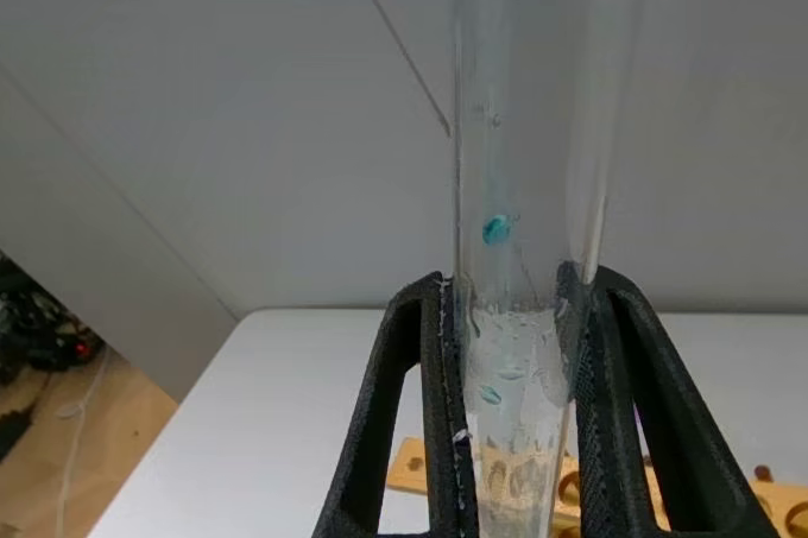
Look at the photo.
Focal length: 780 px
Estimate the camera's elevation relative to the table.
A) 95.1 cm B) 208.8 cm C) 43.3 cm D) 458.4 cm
C)
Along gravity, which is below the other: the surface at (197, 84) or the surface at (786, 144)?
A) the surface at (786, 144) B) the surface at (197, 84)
A)
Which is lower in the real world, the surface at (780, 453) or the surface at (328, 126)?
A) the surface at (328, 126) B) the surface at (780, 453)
B)
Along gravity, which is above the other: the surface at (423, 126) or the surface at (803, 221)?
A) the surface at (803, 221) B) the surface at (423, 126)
B)
